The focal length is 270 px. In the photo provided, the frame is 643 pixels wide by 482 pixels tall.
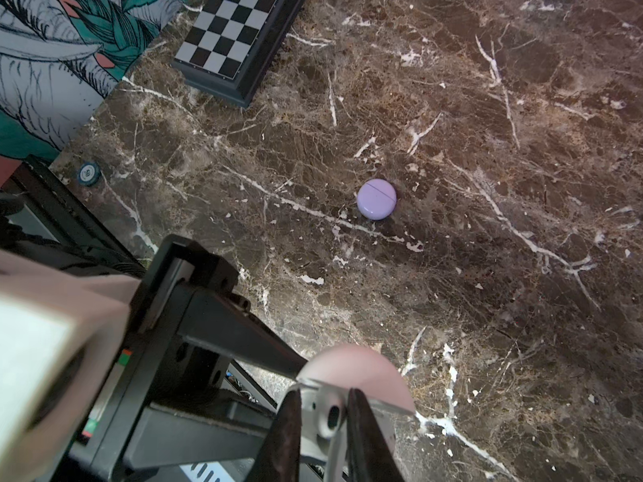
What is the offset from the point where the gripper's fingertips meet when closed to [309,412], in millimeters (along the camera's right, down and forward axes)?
(-5, 8, 7)

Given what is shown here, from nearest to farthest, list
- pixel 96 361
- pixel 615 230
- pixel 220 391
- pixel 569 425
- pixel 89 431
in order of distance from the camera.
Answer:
1. pixel 96 361
2. pixel 89 431
3. pixel 220 391
4. pixel 569 425
5. pixel 615 230

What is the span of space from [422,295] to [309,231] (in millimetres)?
162

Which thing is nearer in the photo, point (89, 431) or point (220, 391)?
point (89, 431)

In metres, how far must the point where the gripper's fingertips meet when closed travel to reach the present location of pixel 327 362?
0.013

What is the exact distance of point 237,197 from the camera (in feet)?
1.293

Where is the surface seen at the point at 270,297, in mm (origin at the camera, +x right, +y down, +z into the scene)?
(-67, 71, 356)

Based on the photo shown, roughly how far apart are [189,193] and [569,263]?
0.503 m

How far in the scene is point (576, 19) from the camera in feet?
1.235

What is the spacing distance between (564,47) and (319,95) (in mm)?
334

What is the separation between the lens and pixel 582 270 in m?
0.310

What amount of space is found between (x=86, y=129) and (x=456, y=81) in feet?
1.947

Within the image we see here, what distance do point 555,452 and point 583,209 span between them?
255mm

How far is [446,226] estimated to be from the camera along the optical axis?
34.3cm

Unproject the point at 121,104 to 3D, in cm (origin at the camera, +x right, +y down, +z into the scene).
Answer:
(-33.9, -21.6, 46.1)

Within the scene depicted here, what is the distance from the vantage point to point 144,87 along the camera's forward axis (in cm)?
46.2

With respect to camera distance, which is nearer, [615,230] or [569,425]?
[569,425]

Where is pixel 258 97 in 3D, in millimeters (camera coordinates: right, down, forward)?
(-98, -208, 425)

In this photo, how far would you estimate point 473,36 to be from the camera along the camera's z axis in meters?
0.393

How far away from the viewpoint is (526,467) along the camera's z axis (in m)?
0.279

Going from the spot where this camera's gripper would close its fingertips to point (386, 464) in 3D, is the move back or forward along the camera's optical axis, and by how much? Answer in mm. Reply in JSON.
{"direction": "back", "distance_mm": 33}

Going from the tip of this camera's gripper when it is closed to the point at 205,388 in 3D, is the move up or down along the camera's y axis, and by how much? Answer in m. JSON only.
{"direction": "down", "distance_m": 0.023}

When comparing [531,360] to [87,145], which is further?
[87,145]

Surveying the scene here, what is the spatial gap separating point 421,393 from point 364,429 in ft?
0.930

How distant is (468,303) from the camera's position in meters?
0.320

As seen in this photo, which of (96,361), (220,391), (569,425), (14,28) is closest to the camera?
(96,361)

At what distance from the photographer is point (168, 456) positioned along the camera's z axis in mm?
100
